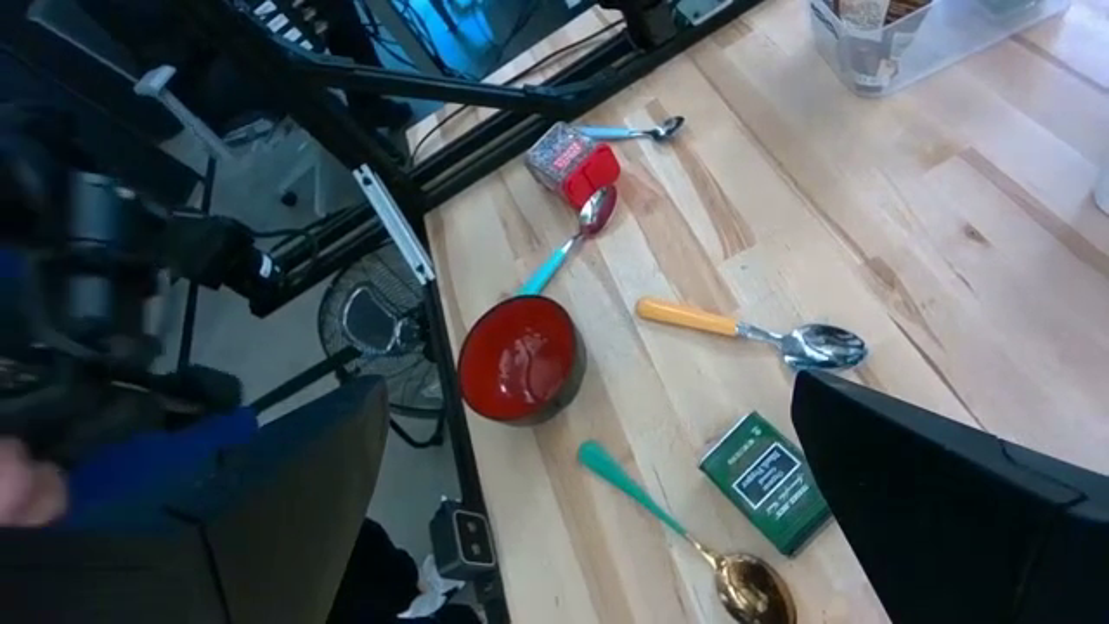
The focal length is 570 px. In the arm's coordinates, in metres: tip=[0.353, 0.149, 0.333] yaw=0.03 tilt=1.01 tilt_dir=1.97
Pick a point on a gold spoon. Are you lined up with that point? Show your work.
Gold spoon: pixel (752, 591)
Where the gripper would land if lowered vertically: (832, 574)
Error right in the picture ≈ -0.046 m
Error up in the picture ≈ -0.010 m
Picture right, in the arm's axes = (cos(yaw), sin(yaw)) = (cos(0.03), sin(0.03)) = (1.000, 0.030)
Picture up, in the arm's axes = (-sin(yaw), cos(yaw)) = (-0.030, 1.000)
Move = error right · picture right + error up · picture up = -0.046 · (1.000, 0.030) + (-0.010) · (-0.030, 1.000) = (-0.046, -0.011) m
Goal = tip + move = (0.353, 0.149) + (-0.046, -0.011) = (0.307, 0.138) m
Distance to move = √((-0.046)² + (-0.011)²) = 0.047 m
Lined up (within 0.02 m)? 0.047 ≥ 0.02, so no
